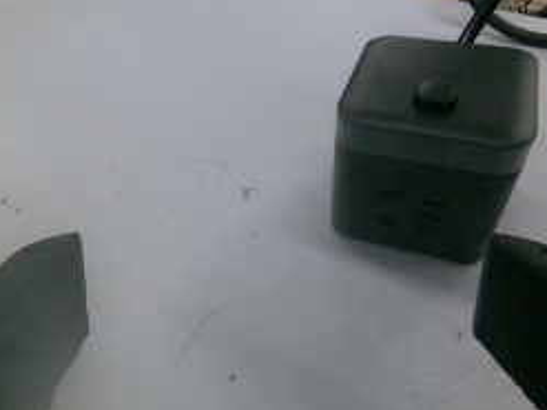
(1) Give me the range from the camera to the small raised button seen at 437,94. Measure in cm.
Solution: 15.8 centimetres.
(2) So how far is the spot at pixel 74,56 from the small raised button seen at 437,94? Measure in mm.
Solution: 253 millimetres.
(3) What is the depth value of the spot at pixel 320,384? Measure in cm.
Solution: 15.3 centimetres.
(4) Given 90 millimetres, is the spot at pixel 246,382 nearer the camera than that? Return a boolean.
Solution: False
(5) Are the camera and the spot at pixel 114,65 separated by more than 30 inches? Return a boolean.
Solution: False
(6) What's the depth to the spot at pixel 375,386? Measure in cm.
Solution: 15.2 centimetres.
